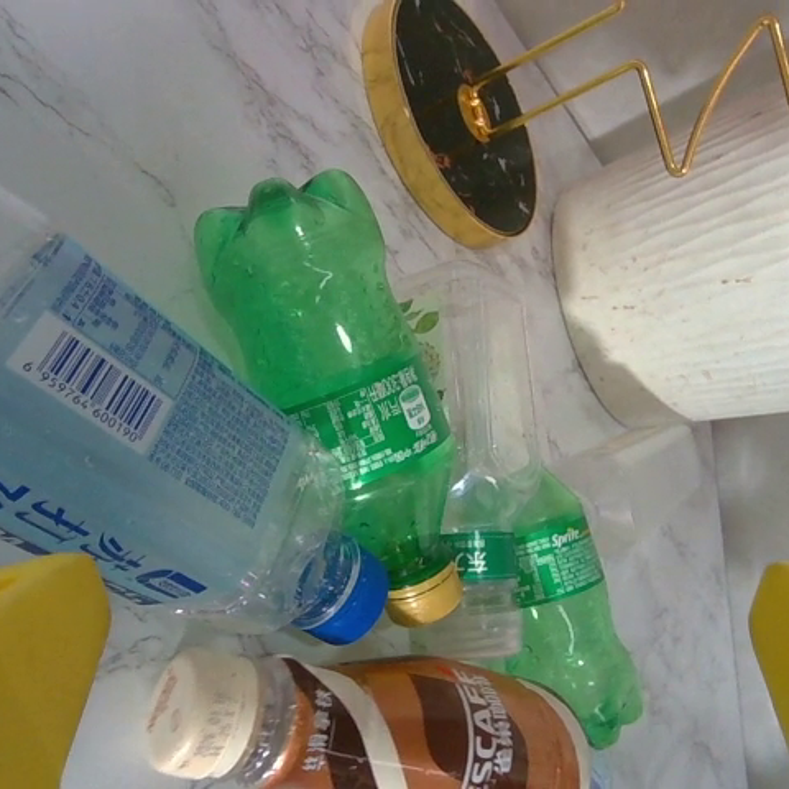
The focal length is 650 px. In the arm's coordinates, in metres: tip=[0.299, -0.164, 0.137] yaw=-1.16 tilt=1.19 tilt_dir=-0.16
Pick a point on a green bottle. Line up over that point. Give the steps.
Green bottle: at (290, 263)
Where the gripper would land: (39, 608)
Gap right in the image ≈ 0.031 m
Gap up in the image ≈ 0.102 m
Image right, in the arm's axes = (cos(yaw), sin(yaw)) = (cos(-1.16), sin(-1.16)) = (0.399, -0.917)
Image up, in the arm's axes = (-sin(yaw), cos(yaw)) = (0.917, 0.399)
Move = gap right × image right + gap up × image up = 0.031 × (0.399, -0.917) + 0.102 × (0.917, 0.399) = (0.106, 0.012) m
Target = tip + move = (0.299, -0.164) + (0.106, 0.012) = (0.405, -0.152) m
Distance to move = √(0.106² + 0.012²) = 0.107 m
Lined up to begin with (within 0.02 m)? 0.107 ≥ 0.02, so no
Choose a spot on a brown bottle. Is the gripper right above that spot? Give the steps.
Brown bottle: at (257, 722)
Where the gripper would land: (39, 608)
Gap right in the image ≈ 0.048 m
Gap up in the image ≈ -0.027 m
Image right, in the arm's axes = (cos(yaw), sin(yaw)) = (cos(-1.16), sin(-1.16)) = (0.399, -0.917)
Image up, in the arm's axes = (-sin(yaw), cos(yaw)) = (0.917, 0.399)
Move = gap right × image right + gap up × image up = 0.048 × (0.399, -0.917) + (-0.027) × (0.917, 0.399) = (-0.006, -0.055) m
Target = tip + move = (0.299, -0.164) + (-0.006, -0.055) = (0.293, -0.219) m
Distance to move = √((-0.006)² + (-0.055)²) = 0.055 m
Lined up (within 0.02 m)? 0.055 ≥ 0.02, so no
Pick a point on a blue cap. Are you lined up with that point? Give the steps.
Blue cap: at (346, 609)
Where the gripper would land: (39, 608)
Gap right in the image ≈ 0.073 m
Gap up in the image ≈ 0.003 m
Image right, in the arm's axes = (cos(yaw), sin(yaw)) = (cos(-1.16), sin(-1.16)) = (0.399, -0.917)
Image up, in the arm's axes = (-sin(yaw), cos(yaw)) = (0.917, 0.399)
Move = gap right × image right + gap up × image up = 0.073 × (0.399, -0.917) + 0.003 × (0.917, 0.399) = (0.032, -0.066) m
Target = tip + move = (0.299, -0.164) + (0.032, -0.066) = (0.331, -0.230) m
Distance to move = √(0.032² + (-0.066)²) = 0.073 m
Lined up (within 0.02 m)? 0.073 ≥ 0.02, so no
